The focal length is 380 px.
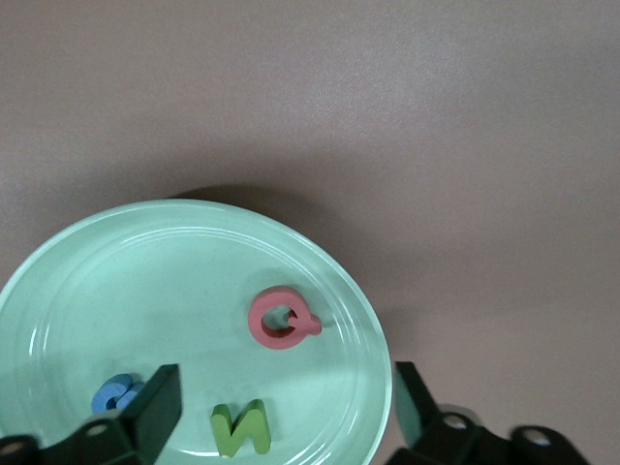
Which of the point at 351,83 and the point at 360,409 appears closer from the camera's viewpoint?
the point at 351,83

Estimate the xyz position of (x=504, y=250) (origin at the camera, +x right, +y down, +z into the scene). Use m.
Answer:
(0.102, 0.009, 0.198)

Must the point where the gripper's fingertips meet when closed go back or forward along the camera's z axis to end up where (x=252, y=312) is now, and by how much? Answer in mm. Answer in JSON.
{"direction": "forward", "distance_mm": 26}

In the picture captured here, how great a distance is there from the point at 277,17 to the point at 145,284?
0.472 feet

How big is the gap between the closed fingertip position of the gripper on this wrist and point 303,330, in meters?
0.033

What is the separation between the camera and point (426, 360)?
21.3 centimetres

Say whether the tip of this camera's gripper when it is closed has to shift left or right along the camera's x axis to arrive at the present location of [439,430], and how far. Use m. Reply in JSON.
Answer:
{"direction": "right", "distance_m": 0.045}

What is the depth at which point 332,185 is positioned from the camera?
187 mm

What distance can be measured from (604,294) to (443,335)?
9.2cm

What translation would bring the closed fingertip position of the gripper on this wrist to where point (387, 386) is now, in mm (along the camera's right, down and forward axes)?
(48, 16, 21)

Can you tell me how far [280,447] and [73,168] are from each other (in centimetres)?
18.9

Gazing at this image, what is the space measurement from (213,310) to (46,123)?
0.394ft

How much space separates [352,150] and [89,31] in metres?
0.130

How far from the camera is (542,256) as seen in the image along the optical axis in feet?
0.653

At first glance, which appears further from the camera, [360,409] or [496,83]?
[360,409]

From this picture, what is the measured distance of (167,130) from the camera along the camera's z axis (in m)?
0.178

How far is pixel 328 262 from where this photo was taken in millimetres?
168

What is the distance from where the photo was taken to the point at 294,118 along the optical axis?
17.9 cm

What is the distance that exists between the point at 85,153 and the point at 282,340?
0.134 m

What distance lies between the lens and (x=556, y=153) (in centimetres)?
18.6

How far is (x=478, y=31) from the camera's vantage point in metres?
0.171

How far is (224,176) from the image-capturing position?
0.184 m

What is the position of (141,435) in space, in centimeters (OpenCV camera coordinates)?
(-5.3, 6.3, 11.6)

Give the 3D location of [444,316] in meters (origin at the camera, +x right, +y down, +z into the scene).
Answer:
(0.073, 0.045, 0.206)
